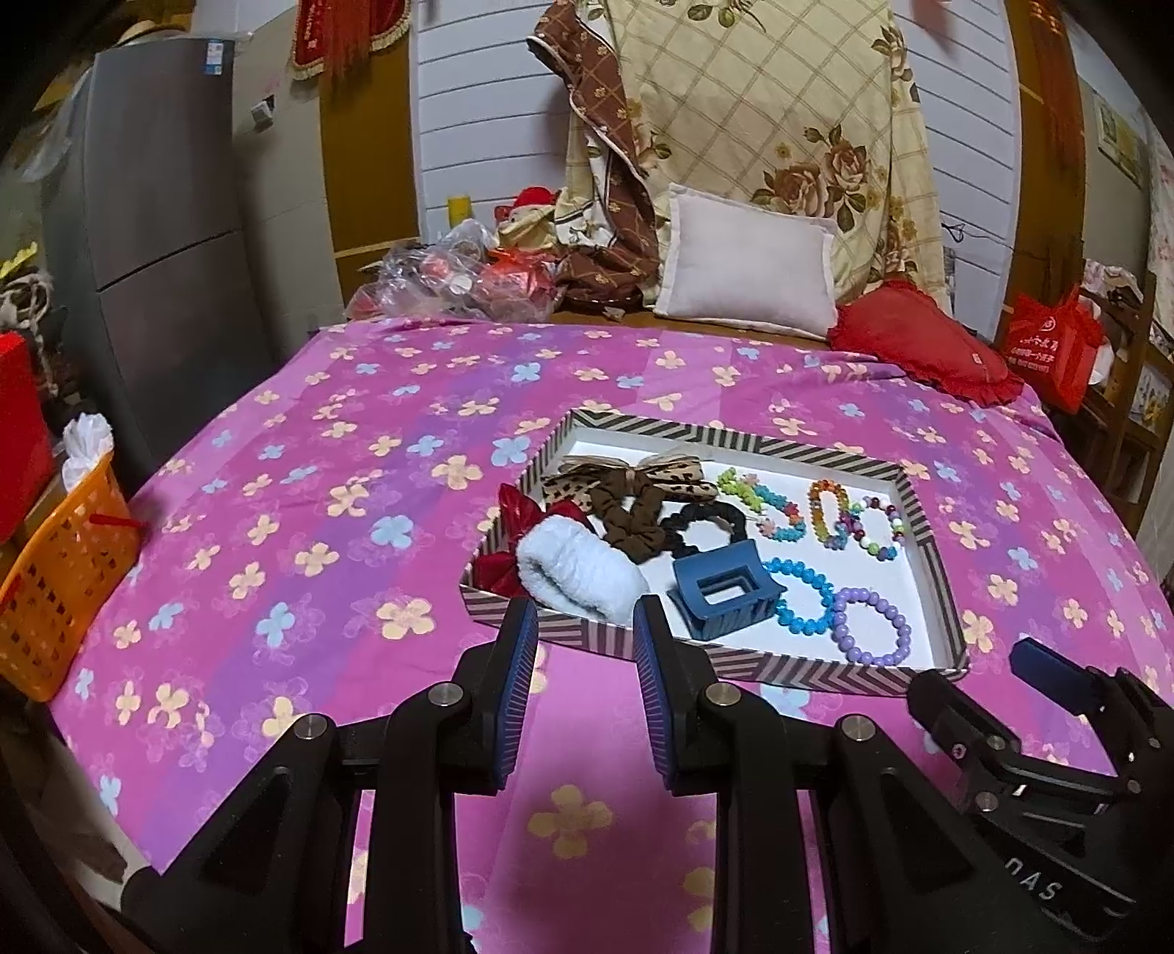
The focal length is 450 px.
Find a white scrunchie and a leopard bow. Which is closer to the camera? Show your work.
White scrunchie: at (569, 568), depth ≈ 26.6 cm
Leopard bow: at (679, 475), depth ≈ 36.3 cm
Comparison: 26.6 < 36.3
Closer to the camera: white scrunchie
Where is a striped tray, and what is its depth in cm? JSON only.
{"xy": [486, 607], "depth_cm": 26.3}
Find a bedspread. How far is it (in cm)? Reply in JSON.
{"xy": [320, 521], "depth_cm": 36.1}
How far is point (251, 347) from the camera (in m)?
1.065
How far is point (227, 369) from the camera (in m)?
0.990
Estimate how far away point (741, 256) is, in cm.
84.7
